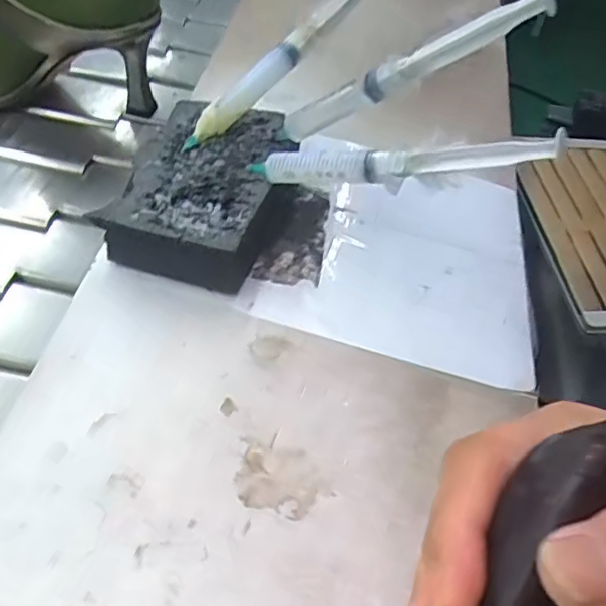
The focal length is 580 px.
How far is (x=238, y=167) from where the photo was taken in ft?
1.13

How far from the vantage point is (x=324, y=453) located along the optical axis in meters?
0.27

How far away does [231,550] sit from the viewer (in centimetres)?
24.0

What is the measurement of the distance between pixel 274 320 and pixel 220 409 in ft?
0.20

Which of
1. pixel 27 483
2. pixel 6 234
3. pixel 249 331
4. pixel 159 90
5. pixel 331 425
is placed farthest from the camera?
pixel 159 90

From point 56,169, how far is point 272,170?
8.73 inches

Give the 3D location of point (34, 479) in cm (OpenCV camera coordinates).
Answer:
(-11.4, 7.5, 24.8)

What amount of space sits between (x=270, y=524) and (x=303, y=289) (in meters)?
0.13

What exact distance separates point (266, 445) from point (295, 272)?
0.354ft

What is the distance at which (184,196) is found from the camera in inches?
12.79

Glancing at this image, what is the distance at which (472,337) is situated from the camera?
328mm

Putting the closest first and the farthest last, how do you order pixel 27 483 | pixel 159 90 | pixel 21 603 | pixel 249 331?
1. pixel 21 603
2. pixel 27 483
3. pixel 249 331
4. pixel 159 90

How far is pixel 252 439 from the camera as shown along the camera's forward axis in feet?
0.89

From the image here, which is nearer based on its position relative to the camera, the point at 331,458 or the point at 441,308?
the point at 331,458

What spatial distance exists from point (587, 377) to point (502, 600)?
0.88 m

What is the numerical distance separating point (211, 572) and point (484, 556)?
123 millimetres

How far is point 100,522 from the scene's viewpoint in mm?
239

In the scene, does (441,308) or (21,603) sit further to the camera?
(441,308)

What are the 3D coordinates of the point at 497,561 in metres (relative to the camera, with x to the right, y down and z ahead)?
(0.052, 0.069, 0.155)

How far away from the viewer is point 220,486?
0.26m

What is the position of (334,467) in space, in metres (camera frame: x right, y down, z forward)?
(0.014, 0.075, 0.267)

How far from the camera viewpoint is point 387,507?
0.843ft

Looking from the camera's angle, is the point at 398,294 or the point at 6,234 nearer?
the point at 398,294
